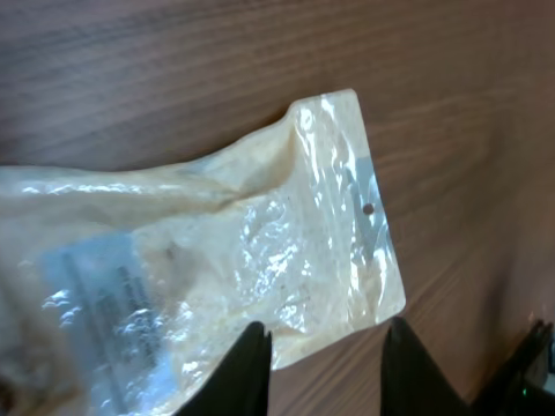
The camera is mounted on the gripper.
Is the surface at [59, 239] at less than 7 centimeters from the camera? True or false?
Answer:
false
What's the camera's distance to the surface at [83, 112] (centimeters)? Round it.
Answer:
17 centimeters
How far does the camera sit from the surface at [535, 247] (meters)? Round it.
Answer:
0.48 meters
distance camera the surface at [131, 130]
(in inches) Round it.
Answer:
7 inches
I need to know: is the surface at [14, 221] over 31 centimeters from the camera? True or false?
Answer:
false
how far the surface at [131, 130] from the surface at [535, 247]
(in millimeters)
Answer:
522 millimeters
